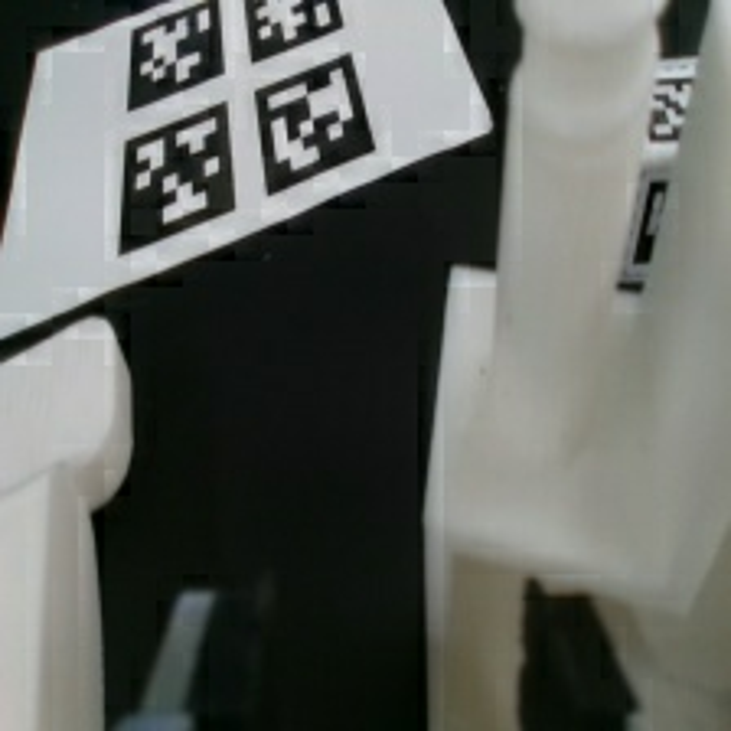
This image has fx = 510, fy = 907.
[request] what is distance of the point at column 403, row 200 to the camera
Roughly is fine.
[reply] around 0.20m
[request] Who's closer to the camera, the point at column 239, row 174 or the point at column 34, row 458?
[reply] the point at column 34, row 458
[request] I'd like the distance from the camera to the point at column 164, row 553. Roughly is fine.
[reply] around 0.15m
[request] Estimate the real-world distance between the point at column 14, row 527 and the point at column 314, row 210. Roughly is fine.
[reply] around 0.12m
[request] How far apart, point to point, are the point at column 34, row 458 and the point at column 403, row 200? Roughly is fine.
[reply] around 0.13m
